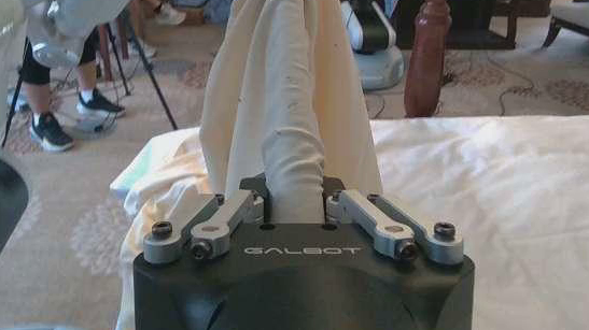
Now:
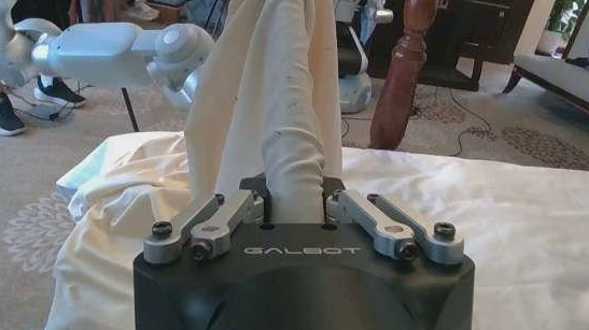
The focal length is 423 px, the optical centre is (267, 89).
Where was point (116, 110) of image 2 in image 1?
[155, 115]
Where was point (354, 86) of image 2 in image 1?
[385, 61]
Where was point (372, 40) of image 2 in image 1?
[397, 12]
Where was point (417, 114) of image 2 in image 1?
[453, 81]
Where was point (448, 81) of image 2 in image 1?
[482, 43]
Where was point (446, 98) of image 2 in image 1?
[482, 60]
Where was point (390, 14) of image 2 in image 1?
out of view
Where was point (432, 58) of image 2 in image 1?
[462, 22]
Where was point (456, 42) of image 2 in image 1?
[485, 2]
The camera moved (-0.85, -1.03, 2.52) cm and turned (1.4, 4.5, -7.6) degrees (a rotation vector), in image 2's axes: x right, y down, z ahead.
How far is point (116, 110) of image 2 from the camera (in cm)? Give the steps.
In image 1: (155, 115)
Lens distortion: small
With the camera's turn undone = (155, 115) rotated by (-1.4, -4.5, 7.6) degrees = (115, 108)
Shift in y = 108 - 110 = -2 px, too small to triangulate
Estimated depth ≈ 228.9 cm
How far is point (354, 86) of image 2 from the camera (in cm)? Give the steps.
In image 1: (385, 61)
Lens distortion: small
With the camera's turn undone = (385, 61) rotated by (-1.4, -4.5, 7.6) degrees = (352, 85)
Shift in x = 352 - 354 = -2 px, too small to triangulate
Estimated depth ≈ 279.6 cm
